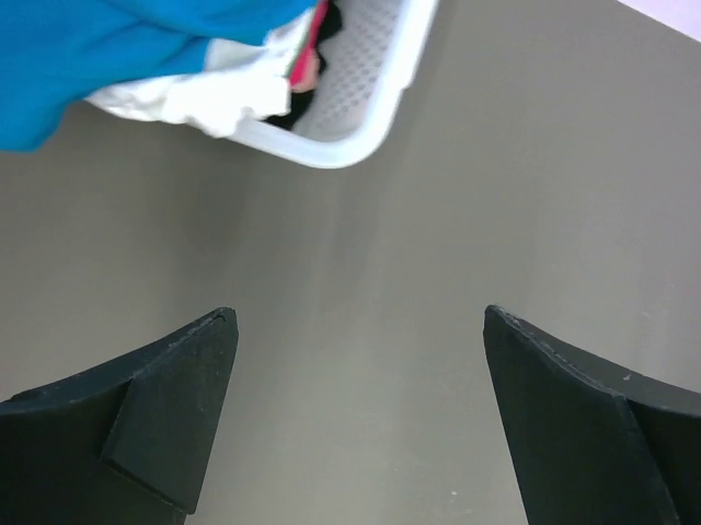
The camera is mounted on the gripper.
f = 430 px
Q: The blue t-shirt seen at 64,48 never gets reached by a sideways scan starting at the image centre if the scan goes which way, right or left?
A: right
Q: If the blue t-shirt seen at 64,48 were dragged vertically to the bottom of the photo, would the bottom-right quarter contain it?
A: no
